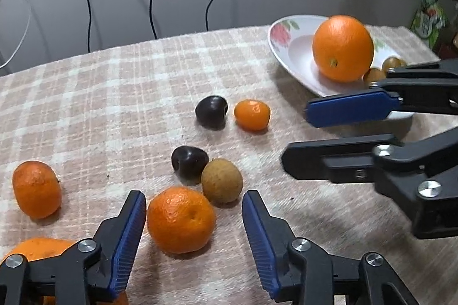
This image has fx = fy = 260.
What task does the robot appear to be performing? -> The robot appears to be picking up fruit from the cloth, possibly to place it in the dish.
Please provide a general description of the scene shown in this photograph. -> Several orange, brown and dark fruits are scattered across a checked cloth, and a white dish with a floral pattern holds more fruit at the upper right. Black gripper fingers with blue pads extend into view from the bottom, and another black and blue gripper enters from the right. A grey surface with dark cables is visible in the background.
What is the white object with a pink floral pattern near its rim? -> It is a dish holding fruit.
